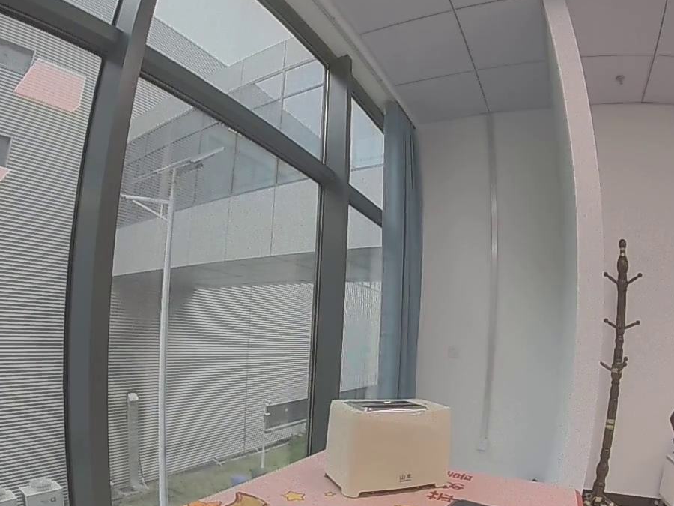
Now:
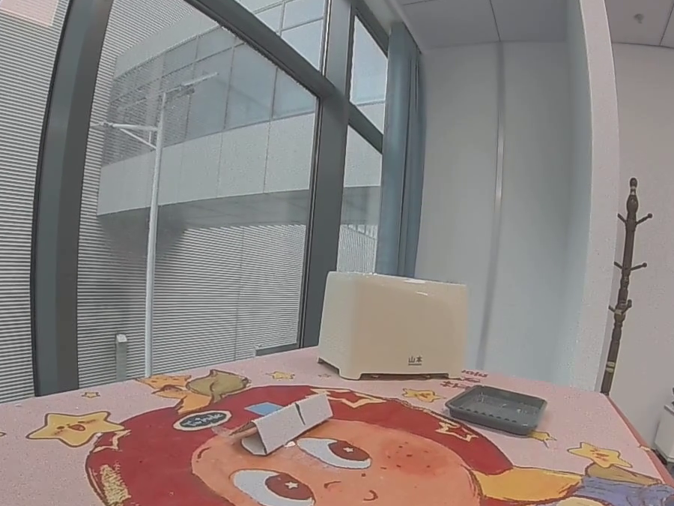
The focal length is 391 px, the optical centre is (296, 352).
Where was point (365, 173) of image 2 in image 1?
[367, 238]
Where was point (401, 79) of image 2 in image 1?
[397, 155]
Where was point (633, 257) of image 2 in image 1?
[626, 316]
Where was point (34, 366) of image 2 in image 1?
[66, 457]
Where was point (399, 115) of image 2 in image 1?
[396, 189]
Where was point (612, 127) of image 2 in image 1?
[596, 203]
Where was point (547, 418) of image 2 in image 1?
out of view
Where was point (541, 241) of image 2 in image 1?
[537, 303]
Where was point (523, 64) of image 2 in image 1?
[512, 131]
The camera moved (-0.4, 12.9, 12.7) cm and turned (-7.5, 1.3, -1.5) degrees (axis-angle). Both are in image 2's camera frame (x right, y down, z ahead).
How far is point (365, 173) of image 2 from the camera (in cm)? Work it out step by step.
Same point in image 1: (367, 238)
Lens distortion: too large to triangulate
Depth by eye ~ 250.2 cm
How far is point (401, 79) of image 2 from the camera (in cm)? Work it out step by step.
Same point in image 1: (397, 155)
Lens distortion: too large to triangulate
Depth by eye ~ 232.2 cm
